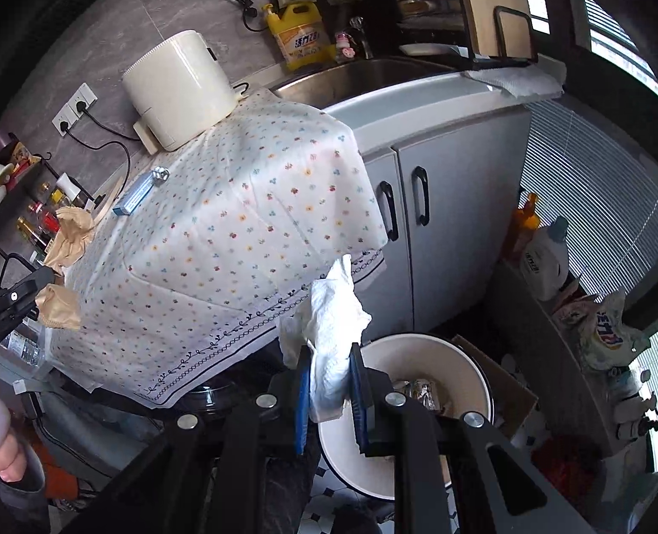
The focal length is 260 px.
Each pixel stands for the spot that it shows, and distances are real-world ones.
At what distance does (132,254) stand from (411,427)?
364 millimetres

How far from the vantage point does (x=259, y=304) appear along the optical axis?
0.412 meters

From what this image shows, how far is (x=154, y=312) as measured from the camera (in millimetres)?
324

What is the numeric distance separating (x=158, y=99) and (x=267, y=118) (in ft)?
0.942

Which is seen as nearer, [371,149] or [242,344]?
[371,149]

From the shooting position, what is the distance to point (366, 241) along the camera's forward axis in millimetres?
357

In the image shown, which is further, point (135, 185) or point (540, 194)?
point (540, 194)

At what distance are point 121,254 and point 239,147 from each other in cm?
23.2

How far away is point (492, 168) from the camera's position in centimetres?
39.7

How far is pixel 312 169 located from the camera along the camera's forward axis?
0.906 feet

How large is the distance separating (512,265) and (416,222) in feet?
1.543

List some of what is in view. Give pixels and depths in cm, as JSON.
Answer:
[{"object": "trash bin", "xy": [467, 382], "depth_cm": 31.0}, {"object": "crumpled white tissue", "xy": [331, 315], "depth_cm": 11.1}, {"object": "floor", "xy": [330, 485], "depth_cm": 75.3}]

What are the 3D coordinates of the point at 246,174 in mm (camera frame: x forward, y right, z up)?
(269, -92, 105)

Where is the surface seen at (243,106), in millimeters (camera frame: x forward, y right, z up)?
(485, -190, 365)

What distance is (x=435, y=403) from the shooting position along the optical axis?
435mm

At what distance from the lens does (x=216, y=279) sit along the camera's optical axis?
0.329 meters

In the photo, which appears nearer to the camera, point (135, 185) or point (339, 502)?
point (135, 185)

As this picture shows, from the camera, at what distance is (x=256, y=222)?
0.295 m
